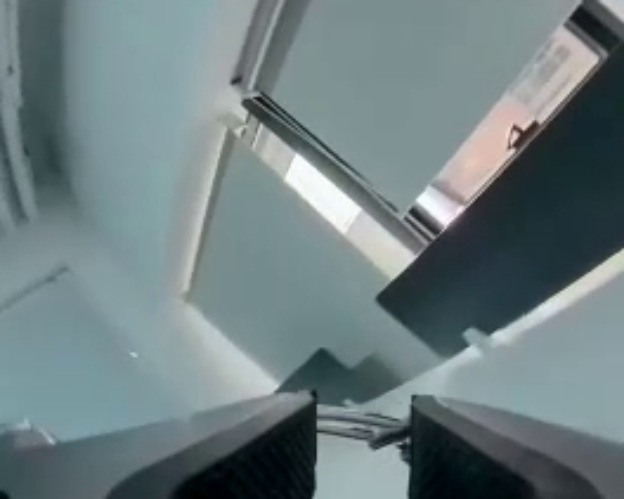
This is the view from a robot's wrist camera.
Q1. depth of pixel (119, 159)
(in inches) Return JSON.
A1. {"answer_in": 60.7}

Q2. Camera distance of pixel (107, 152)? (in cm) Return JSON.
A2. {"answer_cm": 159.0}

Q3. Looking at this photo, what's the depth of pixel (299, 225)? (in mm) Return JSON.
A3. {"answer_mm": 1203}

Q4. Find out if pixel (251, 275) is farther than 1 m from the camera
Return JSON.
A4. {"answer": true}

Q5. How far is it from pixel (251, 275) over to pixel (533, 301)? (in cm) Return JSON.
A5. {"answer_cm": 116.1}

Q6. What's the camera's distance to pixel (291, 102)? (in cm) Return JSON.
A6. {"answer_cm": 104.0}

